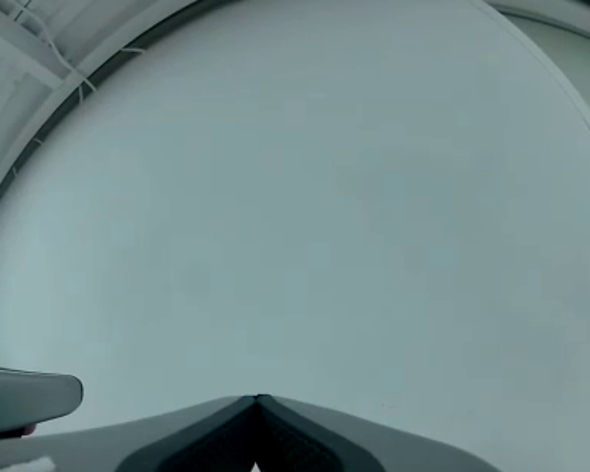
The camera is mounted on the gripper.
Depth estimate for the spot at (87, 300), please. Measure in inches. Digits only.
21.0

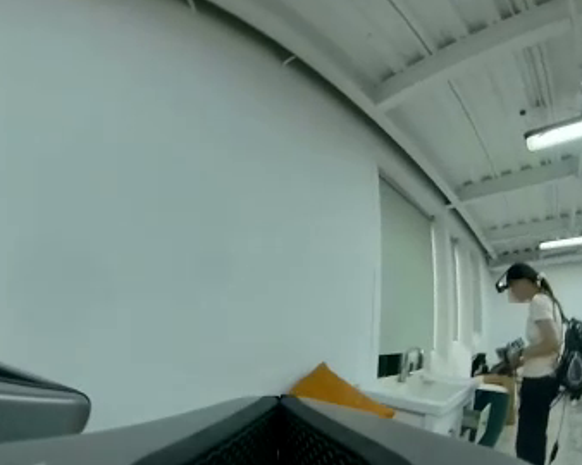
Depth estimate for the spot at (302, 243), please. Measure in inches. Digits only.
49.9

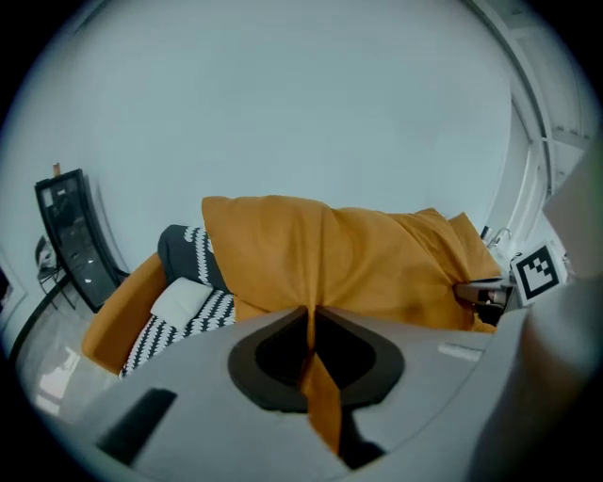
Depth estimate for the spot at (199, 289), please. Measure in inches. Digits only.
22.0

